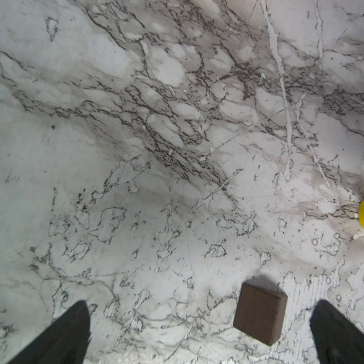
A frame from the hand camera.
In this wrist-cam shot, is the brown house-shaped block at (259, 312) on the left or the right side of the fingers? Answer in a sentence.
The lateral correction needed for the brown house-shaped block at (259, 312) is to the right.
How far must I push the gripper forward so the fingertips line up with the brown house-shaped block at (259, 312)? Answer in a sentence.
To be level with the brown house-shaped block at (259, 312), the gripper must still advance 4.6 cm.
